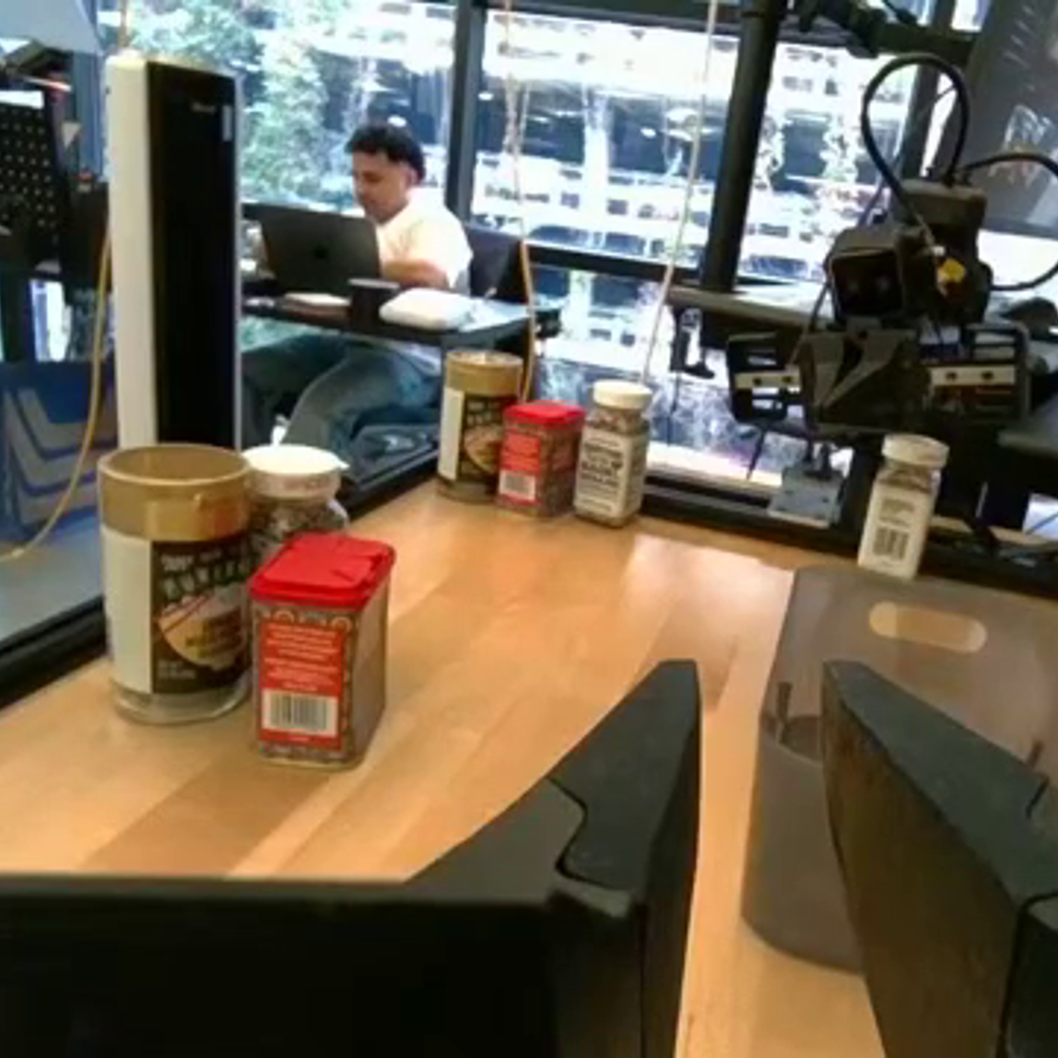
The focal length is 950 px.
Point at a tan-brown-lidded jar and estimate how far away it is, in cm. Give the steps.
Location: (174, 486)
Endpoints: (173, 445), (173, 721)
Size in pixels = 721 − 445 = 276 px
Real size ≈ 12.0 cm
Depth = focal length × real size ÷ size in pixels = 950 × 12.0 ÷ 276 = 41.3 cm
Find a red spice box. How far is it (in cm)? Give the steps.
Location: (318, 589)
Endpoints: (308, 761), (325, 535)
Size in pixels = √((325 − 308)² + (761 − 535)²) = 227 px
Real size ≈ 9.7 cm
Depth = focal length × real size ÷ size in pixels = 950 × 9.7 ÷ 227 = 40.6 cm
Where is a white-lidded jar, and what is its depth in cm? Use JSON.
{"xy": [906, 486], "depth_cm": 68.7}
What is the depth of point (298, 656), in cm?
38.2
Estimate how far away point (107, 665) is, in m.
0.447
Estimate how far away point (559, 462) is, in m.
0.731
